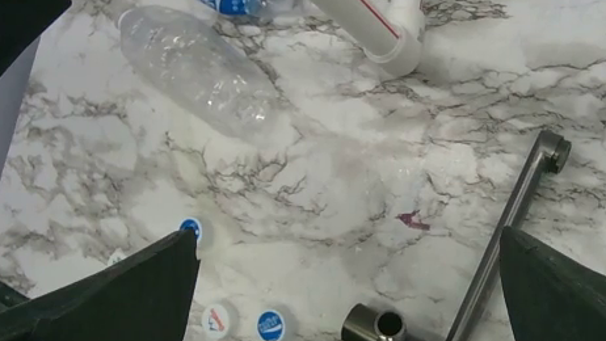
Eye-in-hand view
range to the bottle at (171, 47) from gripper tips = 17.7 inches
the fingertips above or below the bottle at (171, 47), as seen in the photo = below
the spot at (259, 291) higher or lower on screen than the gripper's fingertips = lower
